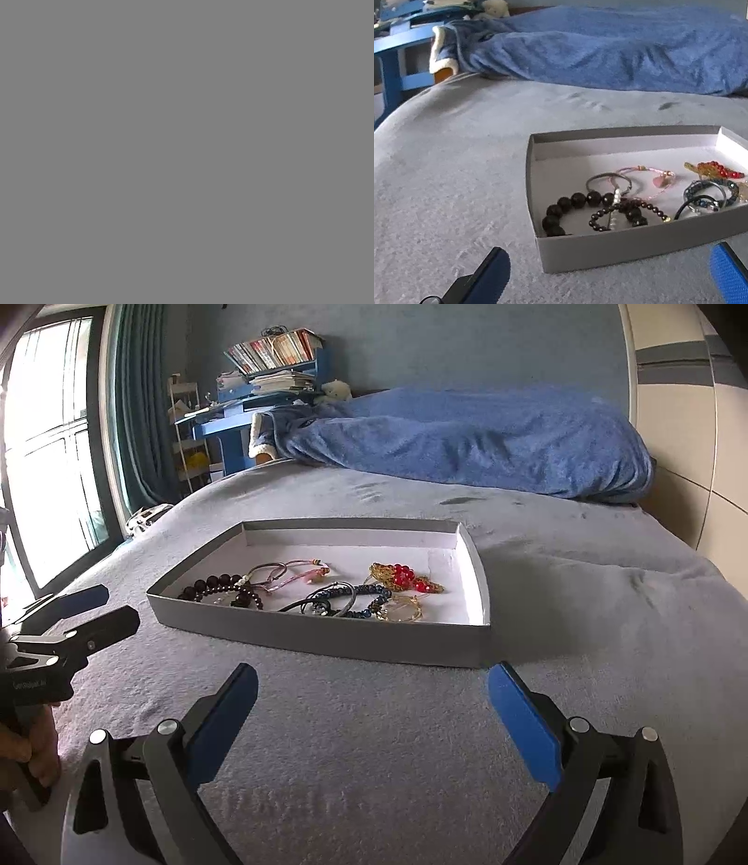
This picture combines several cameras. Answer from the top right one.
**Question:** what is distance between the bed at column 443, row 194 and the spot at pixel column 405, row 234
**Answer:** Roughly 7.2 cm.

**Question:** Guess how far the gray tray at column 653, row 240 is from the lens.
**Answer:** Roughly 16.6 cm.

**Question:** For the spot at pixel column 688, row 251 and the bed at column 443, row 194, which is farther from the camera?
**Answer:** The bed at column 443, row 194.

**Question:** The spot at pixel column 405, row 234 closer than 10 cm to the lens? Write 1 for yes and 0 for no.
**Answer:** 0

**Question:** Say how far the gray tray at column 653, row 240 is from the spot at pixel column 688, row 251.
**Answer:** Roughly 4.2 cm.

**Question:** What distance is the spot at pixel column 693, row 266 from the camera at?
**Answer:** Roughly 16.3 cm.

**Question:** From this vantage point, how far off is the spot at pixel column 565, row 190?
**Answer:** Roughly 26.9 cm.

